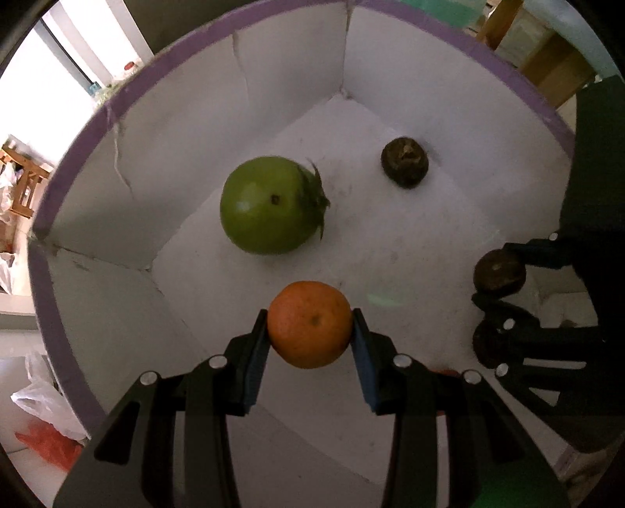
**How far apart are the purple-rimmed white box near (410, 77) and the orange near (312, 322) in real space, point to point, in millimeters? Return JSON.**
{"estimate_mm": 177}

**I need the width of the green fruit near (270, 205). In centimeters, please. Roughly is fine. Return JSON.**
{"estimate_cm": 6}

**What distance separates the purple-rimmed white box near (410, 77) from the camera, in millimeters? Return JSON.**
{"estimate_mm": 128}

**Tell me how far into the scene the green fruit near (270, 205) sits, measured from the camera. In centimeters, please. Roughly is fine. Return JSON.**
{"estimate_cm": 11}

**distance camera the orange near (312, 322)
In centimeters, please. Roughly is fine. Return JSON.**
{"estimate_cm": 10}

